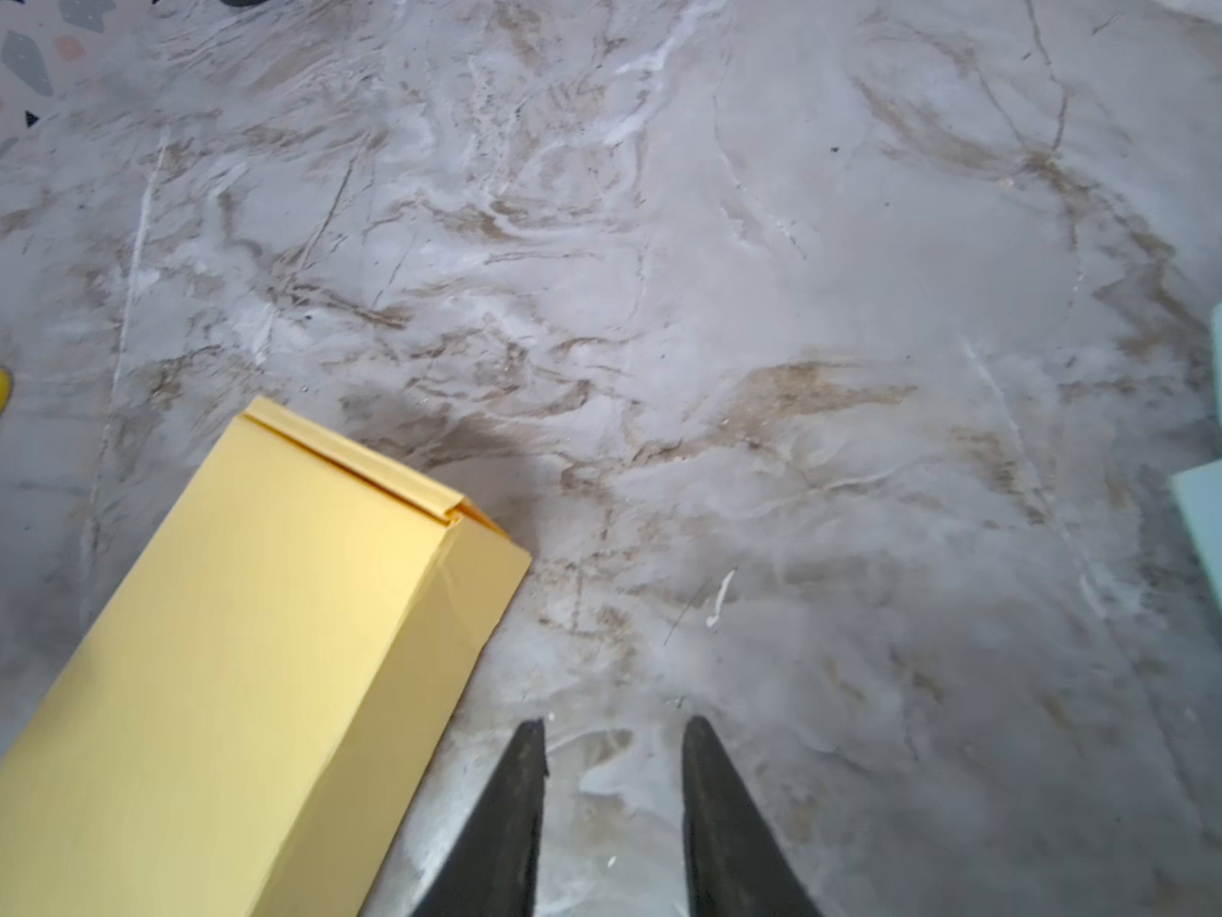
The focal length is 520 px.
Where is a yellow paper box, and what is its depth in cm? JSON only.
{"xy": [205, 781], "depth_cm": 13.9}
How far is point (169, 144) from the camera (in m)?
0.344
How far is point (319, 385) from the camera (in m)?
0.239
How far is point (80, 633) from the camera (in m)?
0.220
